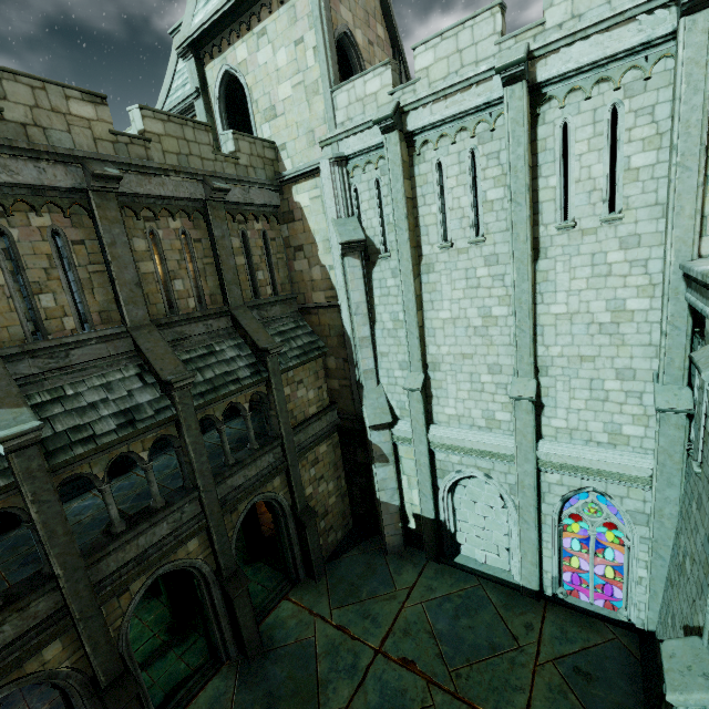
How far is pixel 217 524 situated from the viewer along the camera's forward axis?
1021cm

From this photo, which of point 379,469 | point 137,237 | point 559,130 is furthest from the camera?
point 379,469

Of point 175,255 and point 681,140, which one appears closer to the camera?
point 681,140

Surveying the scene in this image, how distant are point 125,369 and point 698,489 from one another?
13546 millimetres

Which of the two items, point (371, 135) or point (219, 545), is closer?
point (219, 545)

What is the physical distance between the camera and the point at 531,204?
30.5 ft

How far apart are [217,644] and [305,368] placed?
9.08 m

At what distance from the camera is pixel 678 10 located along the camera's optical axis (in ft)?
22.6

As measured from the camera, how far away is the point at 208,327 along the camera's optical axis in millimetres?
11461

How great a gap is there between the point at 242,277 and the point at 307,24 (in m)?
8.33

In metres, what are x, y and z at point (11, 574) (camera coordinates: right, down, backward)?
(-8.67, 5.56, -8.97)

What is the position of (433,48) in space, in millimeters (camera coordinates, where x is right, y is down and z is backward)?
(2137, -8263, -9562)

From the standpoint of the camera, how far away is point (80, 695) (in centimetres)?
788

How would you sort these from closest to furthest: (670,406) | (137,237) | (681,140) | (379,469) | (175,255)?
1. (681,140)
2. (670,406)
3. (137,237)
4. (175,255)
5. (379,469)

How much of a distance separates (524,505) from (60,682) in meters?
12.3

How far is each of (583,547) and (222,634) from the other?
11.4 metres

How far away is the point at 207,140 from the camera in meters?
11.1

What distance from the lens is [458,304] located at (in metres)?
11.2

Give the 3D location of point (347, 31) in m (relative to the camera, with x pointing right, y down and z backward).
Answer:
(-0.26, -11.44, -12.56)

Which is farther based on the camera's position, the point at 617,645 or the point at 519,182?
the point at 617,645

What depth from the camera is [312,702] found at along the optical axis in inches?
382

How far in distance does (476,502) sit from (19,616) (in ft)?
40.5

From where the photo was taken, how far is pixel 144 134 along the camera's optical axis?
965 centimetres
